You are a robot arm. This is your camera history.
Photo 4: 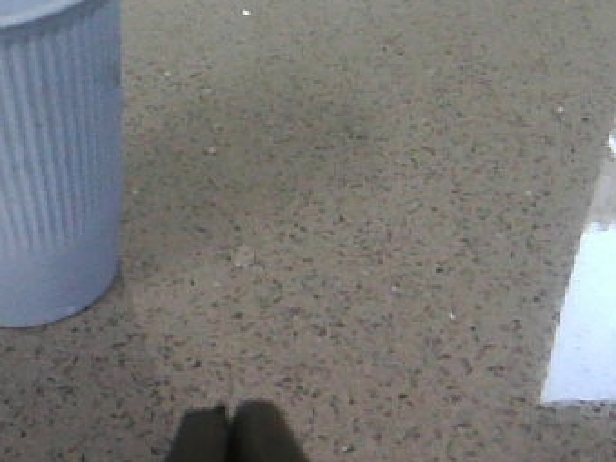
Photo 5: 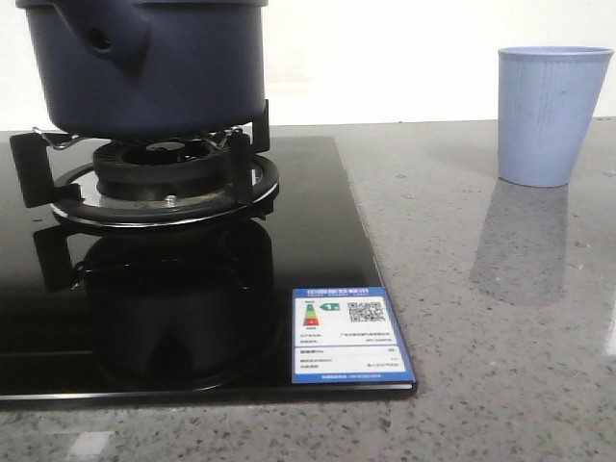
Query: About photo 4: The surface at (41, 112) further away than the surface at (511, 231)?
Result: No
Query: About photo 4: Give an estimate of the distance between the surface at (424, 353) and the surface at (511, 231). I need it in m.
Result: 0.070 m
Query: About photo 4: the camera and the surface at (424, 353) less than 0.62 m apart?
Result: Yes
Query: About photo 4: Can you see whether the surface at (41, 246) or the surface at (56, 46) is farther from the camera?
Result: The surface at (41, 246)
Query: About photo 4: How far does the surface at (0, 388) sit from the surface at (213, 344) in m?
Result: 0.063 m
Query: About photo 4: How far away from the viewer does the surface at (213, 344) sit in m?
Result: 0.268 m
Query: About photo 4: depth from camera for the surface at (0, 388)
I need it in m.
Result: 0.252 m
